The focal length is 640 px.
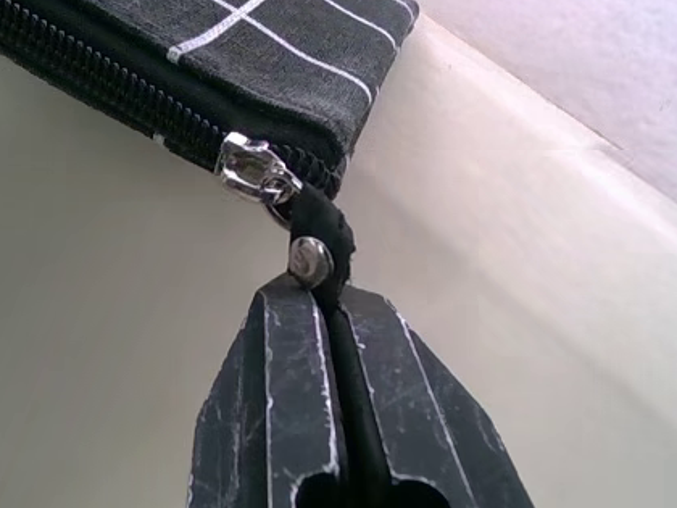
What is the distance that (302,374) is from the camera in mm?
67

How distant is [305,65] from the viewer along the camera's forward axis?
0.374ft

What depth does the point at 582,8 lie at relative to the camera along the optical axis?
9.09 inches

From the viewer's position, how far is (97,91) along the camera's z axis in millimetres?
93

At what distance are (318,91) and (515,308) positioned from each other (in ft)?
0.301

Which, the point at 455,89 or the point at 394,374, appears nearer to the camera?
the point at 394,374

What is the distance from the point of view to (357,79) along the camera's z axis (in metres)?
0.122

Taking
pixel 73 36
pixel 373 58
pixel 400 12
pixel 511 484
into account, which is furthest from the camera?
pixel 400 12

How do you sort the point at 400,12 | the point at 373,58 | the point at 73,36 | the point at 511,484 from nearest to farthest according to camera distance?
the point at 511,484
the point at 73,36
the point at 373,58
the point at 400,12

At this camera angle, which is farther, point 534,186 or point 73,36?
point 534,186

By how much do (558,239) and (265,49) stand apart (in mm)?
110

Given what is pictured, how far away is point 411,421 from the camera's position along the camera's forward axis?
0.065 metres

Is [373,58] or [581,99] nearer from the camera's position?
[373,58]

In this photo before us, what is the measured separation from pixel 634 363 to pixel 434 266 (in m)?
0.056

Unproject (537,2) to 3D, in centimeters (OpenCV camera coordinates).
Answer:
(6.9, -8.8, 22.8)

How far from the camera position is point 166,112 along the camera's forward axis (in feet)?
0.304

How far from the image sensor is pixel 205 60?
3.72 inches

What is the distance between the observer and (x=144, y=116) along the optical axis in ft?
0.307

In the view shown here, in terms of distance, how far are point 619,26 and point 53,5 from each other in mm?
203

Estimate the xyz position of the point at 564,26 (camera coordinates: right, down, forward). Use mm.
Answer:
(78, -79, 226)

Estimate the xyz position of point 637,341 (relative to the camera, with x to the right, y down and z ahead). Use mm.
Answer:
(78, 23, 176)
